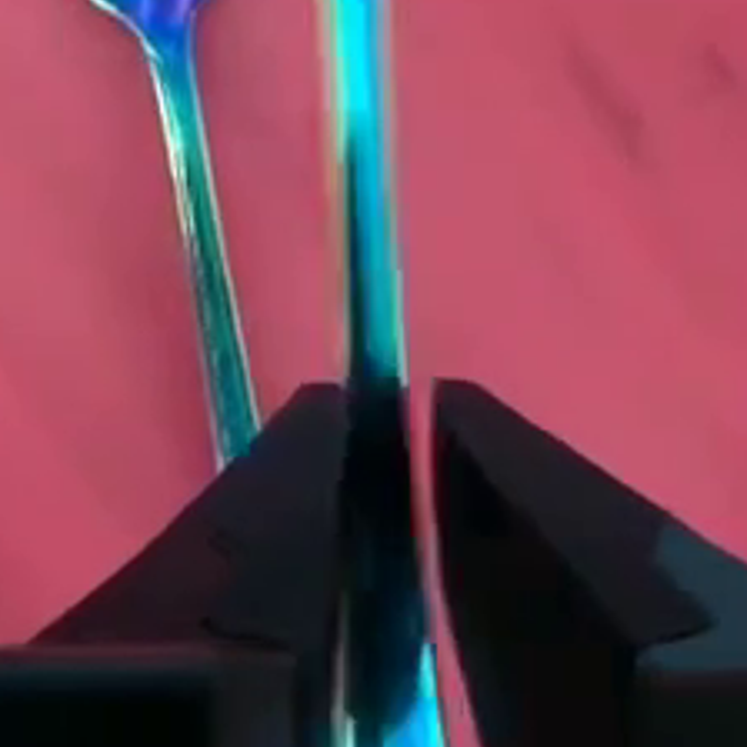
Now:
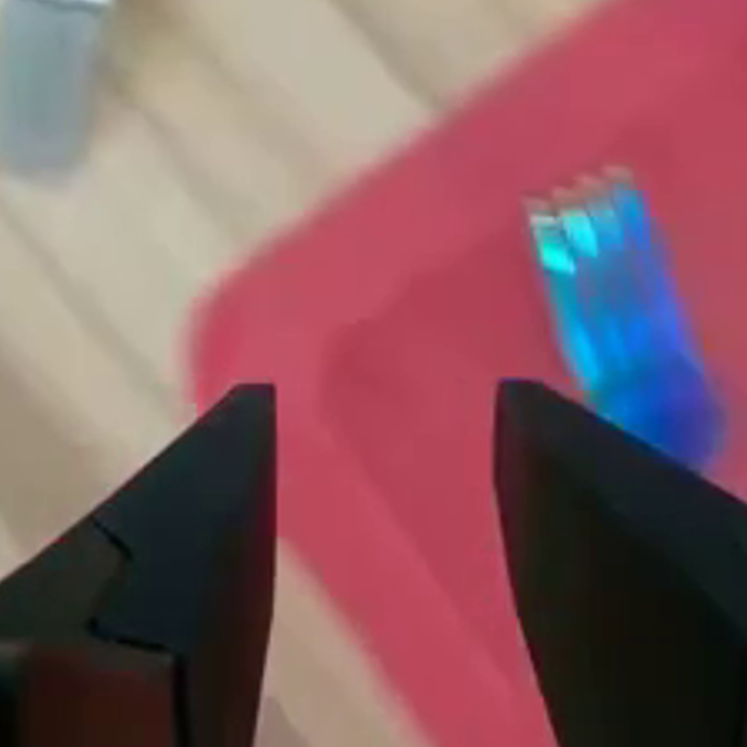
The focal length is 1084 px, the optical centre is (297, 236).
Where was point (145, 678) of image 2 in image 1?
on the gripper
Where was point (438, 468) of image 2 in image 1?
out of view
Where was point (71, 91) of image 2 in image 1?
out of view
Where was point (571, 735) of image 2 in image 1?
on the gripper
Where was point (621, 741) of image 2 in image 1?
on the gripper
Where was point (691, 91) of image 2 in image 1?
out of view
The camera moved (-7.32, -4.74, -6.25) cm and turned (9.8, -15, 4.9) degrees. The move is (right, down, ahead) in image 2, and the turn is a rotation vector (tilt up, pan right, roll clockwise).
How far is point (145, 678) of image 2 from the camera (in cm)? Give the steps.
In image 1: it moves with the camera, so can't triangulate
Estimated depth: about 5.3 cm
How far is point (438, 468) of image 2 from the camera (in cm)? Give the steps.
In image 1: out of view, so can't triangulate
Estimated depth: about 24.1 cm
